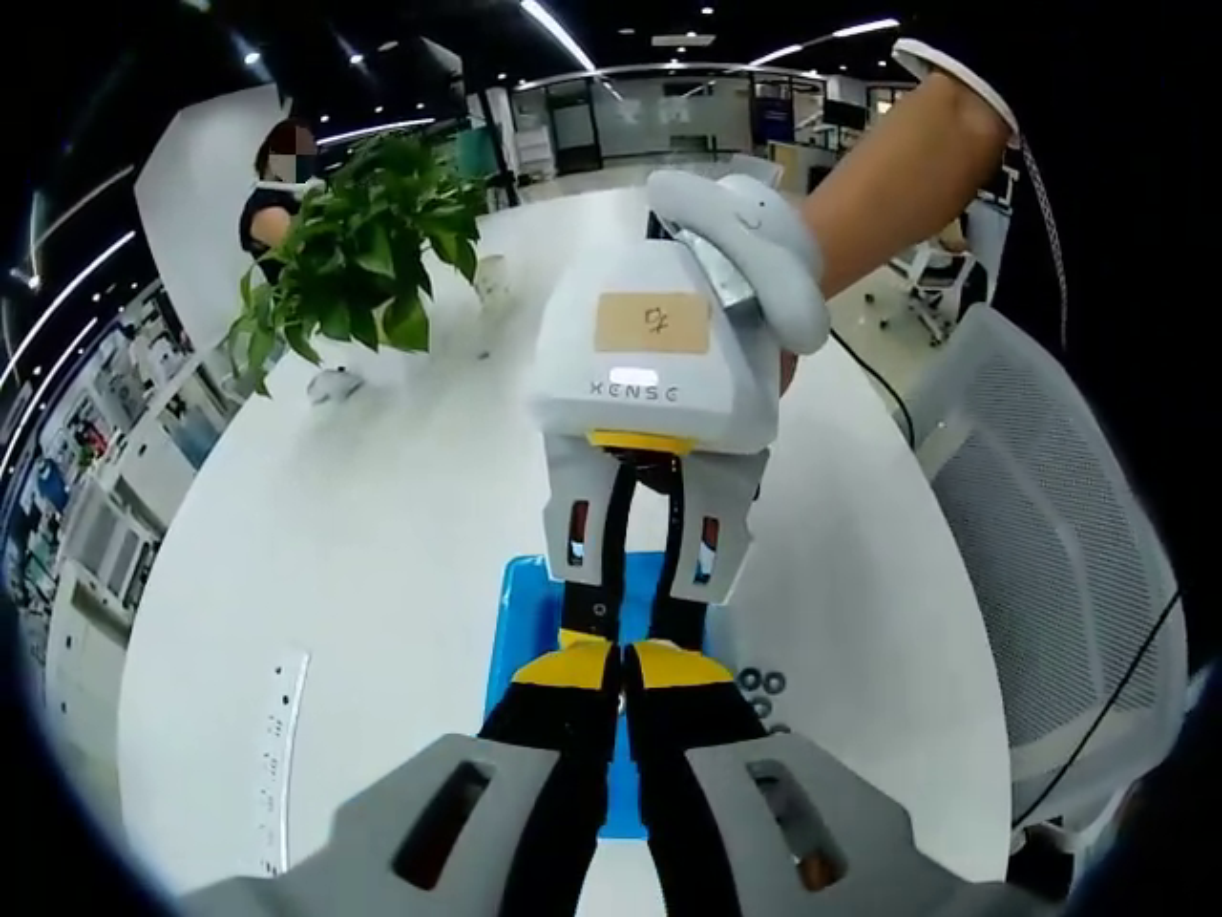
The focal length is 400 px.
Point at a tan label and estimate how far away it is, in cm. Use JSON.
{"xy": [659, 323], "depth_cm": 8.5}
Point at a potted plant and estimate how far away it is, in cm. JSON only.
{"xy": [354, 281], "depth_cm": 34.5}
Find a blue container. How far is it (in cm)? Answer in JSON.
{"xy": [527, 621], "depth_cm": 24.7}
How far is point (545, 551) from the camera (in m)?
0.311
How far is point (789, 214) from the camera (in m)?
0.074
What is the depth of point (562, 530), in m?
0.162
